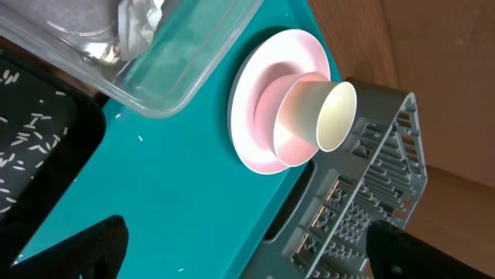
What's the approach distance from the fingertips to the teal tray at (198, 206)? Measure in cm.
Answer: 17.0 centimeters
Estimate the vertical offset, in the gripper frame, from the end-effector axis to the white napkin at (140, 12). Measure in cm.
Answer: 7.5 centimeters up
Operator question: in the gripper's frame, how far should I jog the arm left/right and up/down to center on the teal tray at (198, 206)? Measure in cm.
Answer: 6.1 centimeters left, 13.8 centimeters down
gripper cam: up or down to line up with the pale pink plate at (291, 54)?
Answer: up
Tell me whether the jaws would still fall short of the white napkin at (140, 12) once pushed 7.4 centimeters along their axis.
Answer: yes
